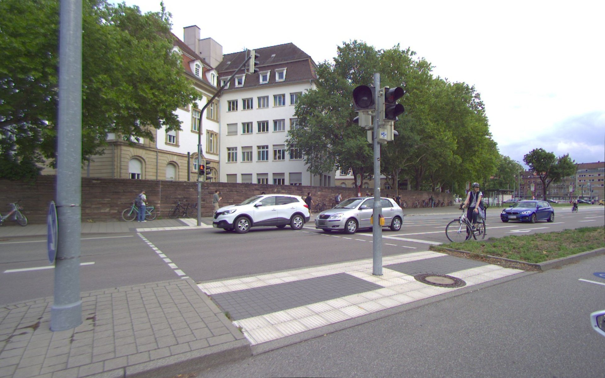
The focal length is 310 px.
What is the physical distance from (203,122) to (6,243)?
1256 inches

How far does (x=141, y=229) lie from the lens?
46.2ft

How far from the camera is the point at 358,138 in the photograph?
84.7 feet

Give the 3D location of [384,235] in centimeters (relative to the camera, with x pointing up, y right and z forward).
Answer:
(-147, 273, 1066)

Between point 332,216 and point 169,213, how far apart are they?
11.4 meters

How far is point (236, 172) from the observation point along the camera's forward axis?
41.4 metres

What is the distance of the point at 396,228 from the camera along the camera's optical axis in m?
13.3

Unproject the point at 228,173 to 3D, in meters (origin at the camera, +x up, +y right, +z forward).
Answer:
(2.33, -10.33, 42.05)

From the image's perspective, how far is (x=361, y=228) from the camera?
12413 mm

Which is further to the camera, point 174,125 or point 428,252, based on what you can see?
point 174,125

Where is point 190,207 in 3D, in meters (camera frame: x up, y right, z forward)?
(-0.98, -7.18, 19.48)

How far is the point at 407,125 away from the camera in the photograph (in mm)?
27953

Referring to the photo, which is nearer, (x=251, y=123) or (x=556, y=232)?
(x=556, y=232)

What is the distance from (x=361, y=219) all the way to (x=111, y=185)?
13.8 m

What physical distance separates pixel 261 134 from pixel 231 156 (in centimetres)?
802

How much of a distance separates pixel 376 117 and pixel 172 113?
14.5 m

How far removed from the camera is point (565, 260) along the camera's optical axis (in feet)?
21.8

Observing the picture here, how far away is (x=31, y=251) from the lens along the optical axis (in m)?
8.02

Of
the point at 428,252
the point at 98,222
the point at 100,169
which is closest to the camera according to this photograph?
the point at 428,252

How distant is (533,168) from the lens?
208 feet

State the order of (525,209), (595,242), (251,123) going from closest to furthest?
(595,242) < (525,209) < (251,123)

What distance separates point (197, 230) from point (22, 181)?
30.6 ft

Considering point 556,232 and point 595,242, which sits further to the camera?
point 556,232
